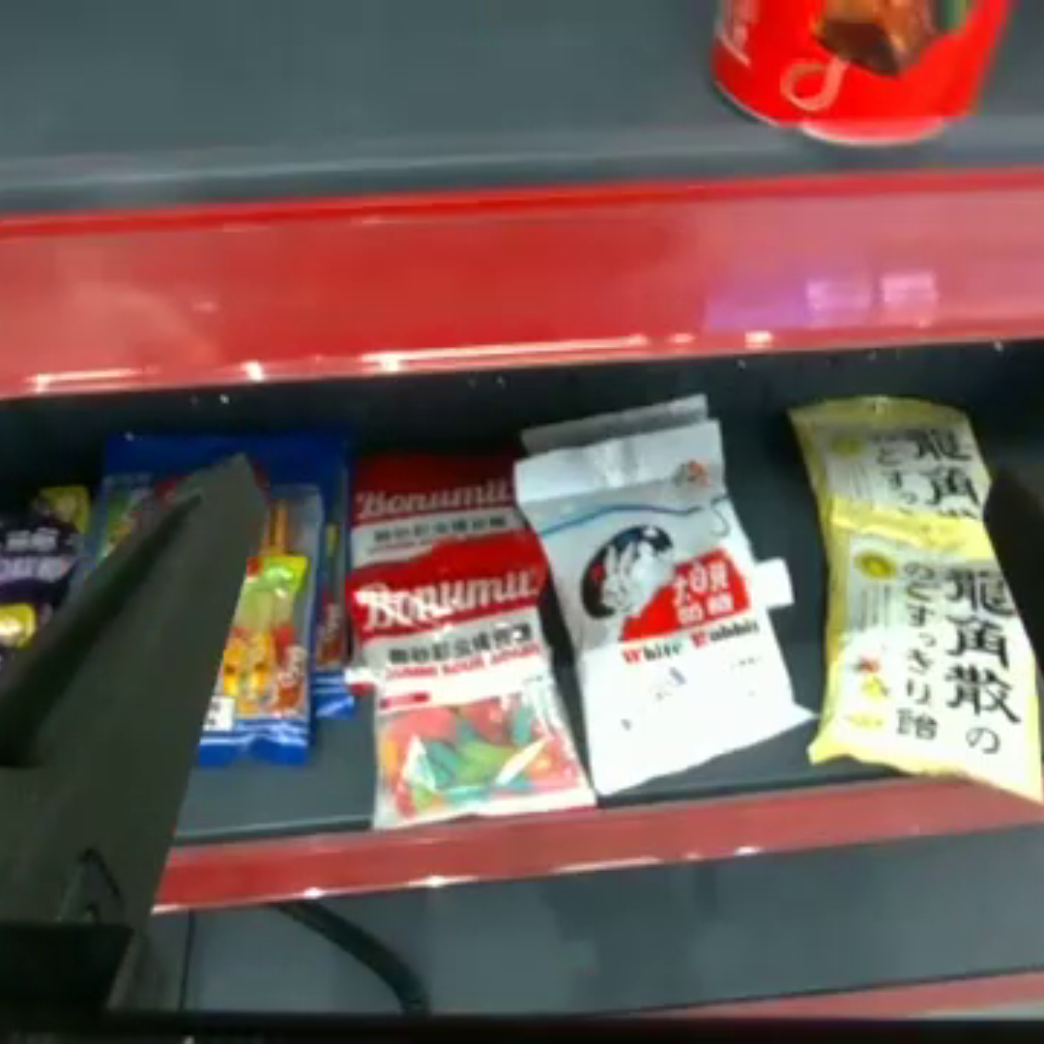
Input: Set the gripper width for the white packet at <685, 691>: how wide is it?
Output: I'd say 12.1 centimetres.
